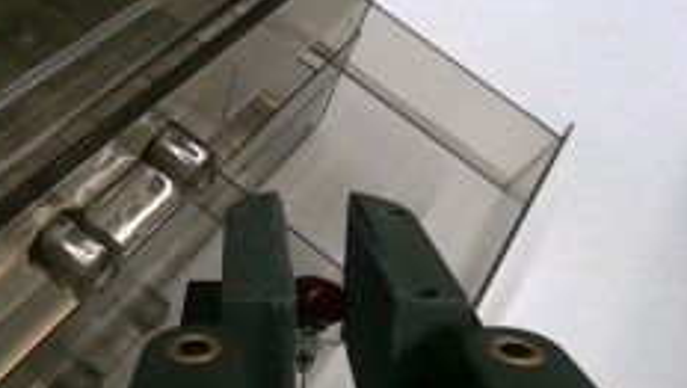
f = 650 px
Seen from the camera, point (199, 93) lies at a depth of 11.4 cm.
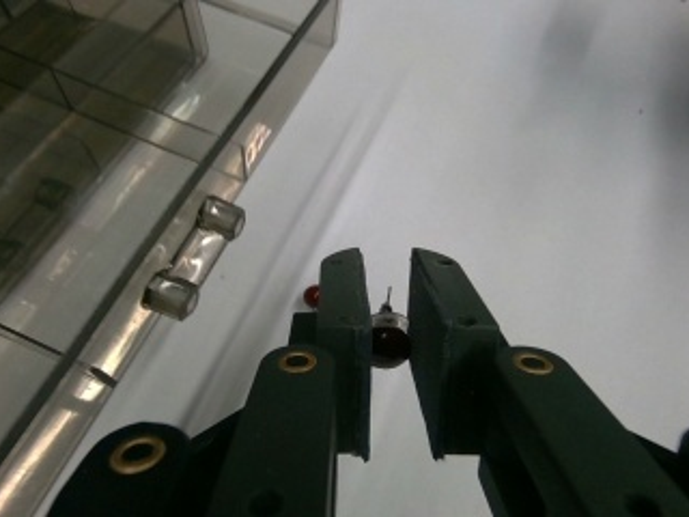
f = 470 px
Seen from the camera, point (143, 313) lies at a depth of 11.6 cm.
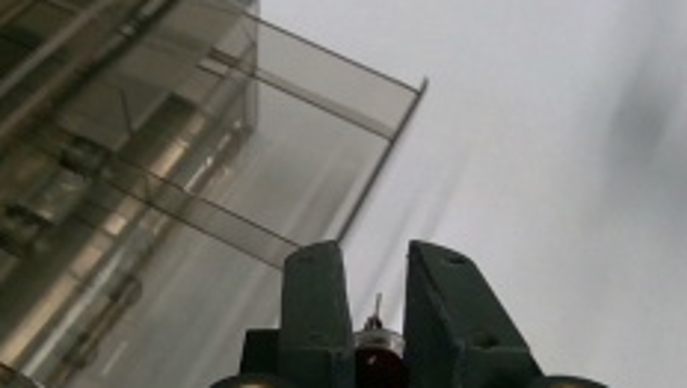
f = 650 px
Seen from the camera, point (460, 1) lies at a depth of 36.8 cm.
